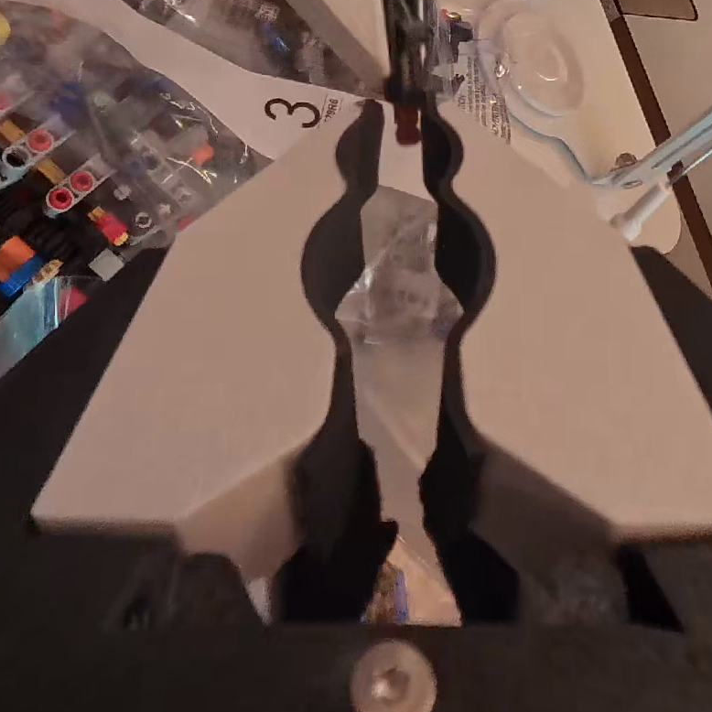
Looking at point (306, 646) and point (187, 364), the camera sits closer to point (306, 646).
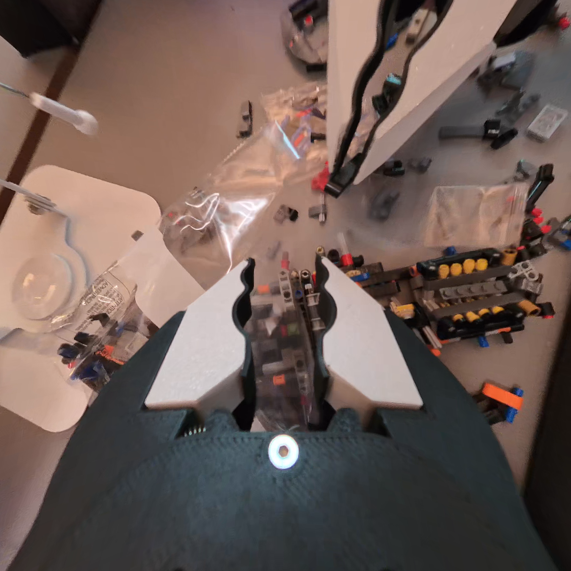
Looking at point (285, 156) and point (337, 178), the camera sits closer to point (337, 178).
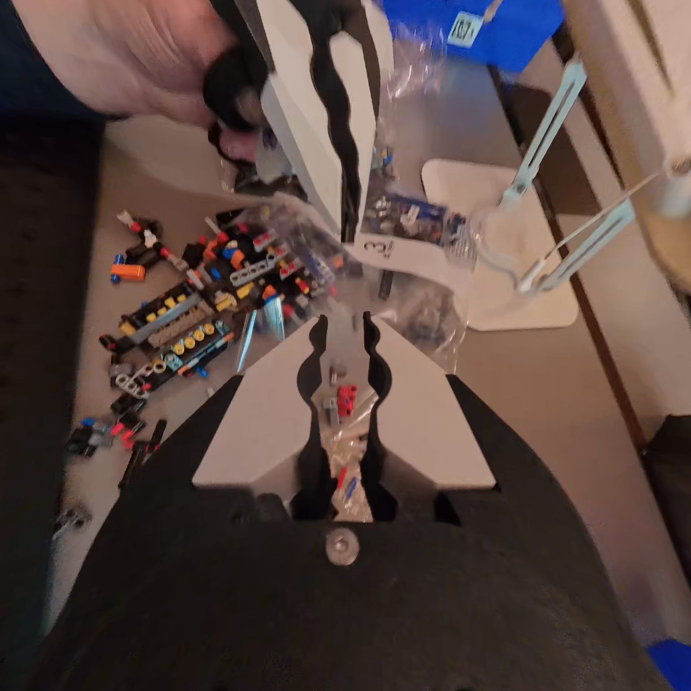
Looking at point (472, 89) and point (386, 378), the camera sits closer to point (386, 378).
